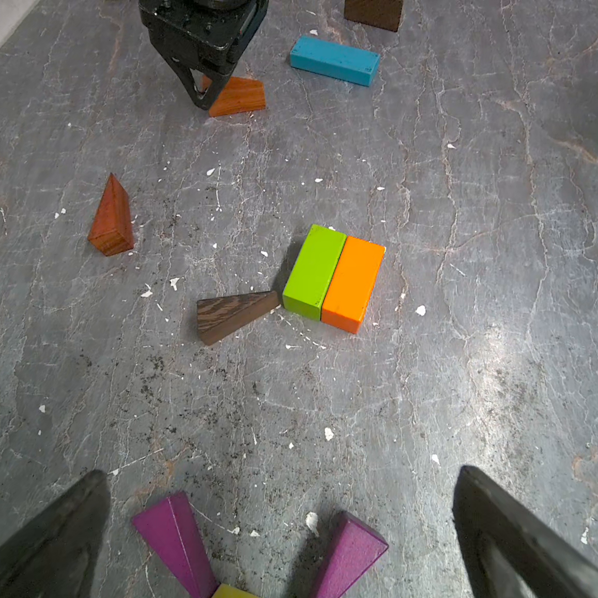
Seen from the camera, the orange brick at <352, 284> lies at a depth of 25.0cm.
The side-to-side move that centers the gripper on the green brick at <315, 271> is 2.5cm right.
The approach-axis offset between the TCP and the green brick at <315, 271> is 17.3cm.
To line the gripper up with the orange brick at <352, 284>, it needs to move 5.1cm right.
